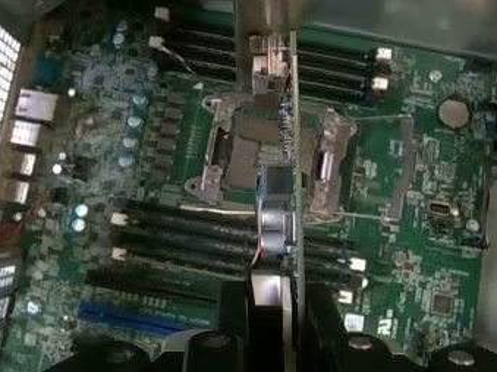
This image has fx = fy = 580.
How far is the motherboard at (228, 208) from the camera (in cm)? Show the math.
Real span ≈ 28.8 cm
Edge pixels: (29, 193), (483, 228)
Apparent span = √((483 - 29)² + (228 - 193)²) = 455 px
Depth = focal length × real span / apparent span = 580 × 28.8 / 455 = 36.7 cm
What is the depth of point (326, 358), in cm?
10.7
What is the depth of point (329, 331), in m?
0.12
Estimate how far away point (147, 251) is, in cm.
36.0
